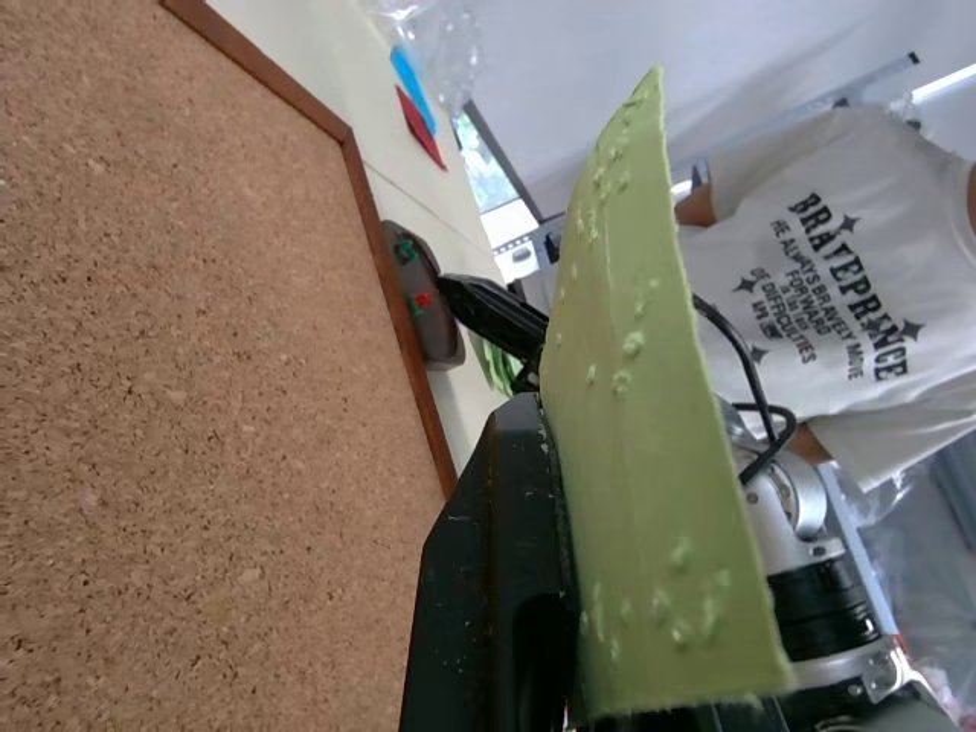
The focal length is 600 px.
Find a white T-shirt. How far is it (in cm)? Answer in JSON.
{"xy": [824, 307], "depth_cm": 75.8}
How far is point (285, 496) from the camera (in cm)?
17.7
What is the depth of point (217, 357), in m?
0.169
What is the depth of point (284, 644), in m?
0.158
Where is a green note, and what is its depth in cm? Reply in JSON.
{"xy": [647, 426], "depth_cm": 5.9}
